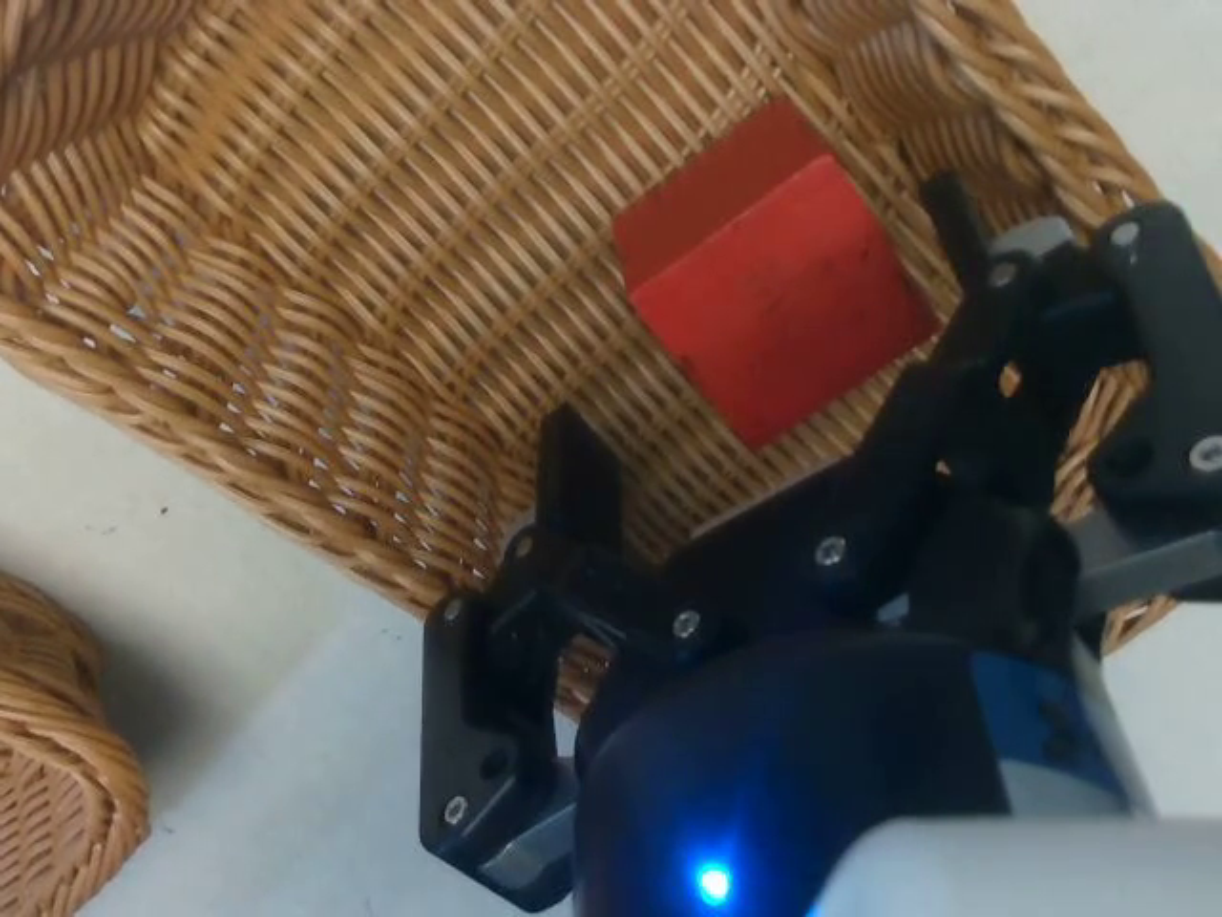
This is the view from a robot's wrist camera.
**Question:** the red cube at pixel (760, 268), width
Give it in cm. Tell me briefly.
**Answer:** The red cube at pixel (760, 268) measures 5.0 cm across.

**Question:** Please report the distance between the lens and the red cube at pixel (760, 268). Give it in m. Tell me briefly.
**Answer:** The camera sees the red cube at pixel (760, 268) at a depth of 0.240 m.

